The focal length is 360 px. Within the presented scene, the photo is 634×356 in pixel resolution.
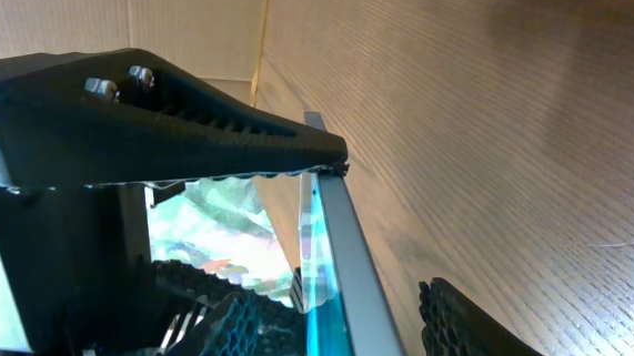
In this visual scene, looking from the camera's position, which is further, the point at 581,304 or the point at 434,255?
the point at 434,255

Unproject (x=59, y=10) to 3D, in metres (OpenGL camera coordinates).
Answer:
(-0.384, 0.250, -0.545)

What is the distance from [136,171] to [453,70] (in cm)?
23.6

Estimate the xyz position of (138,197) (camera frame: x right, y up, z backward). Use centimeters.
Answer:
(-7.1, -0.8, -14.4)

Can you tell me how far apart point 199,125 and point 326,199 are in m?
0.034

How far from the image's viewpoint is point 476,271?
242 mm

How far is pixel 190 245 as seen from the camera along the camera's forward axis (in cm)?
89.5

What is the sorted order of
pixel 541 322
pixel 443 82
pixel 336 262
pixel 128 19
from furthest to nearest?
pixel 128 19, pixel 443 82, pixel 541 322, pixel 336 262

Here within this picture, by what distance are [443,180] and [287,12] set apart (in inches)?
15.79

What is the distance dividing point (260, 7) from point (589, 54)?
1.862 feet

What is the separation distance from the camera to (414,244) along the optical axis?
30.1 cm

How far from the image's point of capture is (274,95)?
0.620 m

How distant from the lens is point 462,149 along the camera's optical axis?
250 mm

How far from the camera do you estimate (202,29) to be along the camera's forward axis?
0.623 meters

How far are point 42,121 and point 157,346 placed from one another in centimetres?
9.5

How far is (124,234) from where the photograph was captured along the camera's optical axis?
0.440 feet

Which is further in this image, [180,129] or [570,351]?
[570,351]

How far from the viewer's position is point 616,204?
165mm

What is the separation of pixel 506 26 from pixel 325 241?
8.21 inches

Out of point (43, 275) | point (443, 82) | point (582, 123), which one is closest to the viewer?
point (43, 275)

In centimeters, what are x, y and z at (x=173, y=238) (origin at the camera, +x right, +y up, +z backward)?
(-34.3, -14.6, -86.8)

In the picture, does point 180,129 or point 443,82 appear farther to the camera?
point 443,82

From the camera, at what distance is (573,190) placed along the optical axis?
0.183 metres
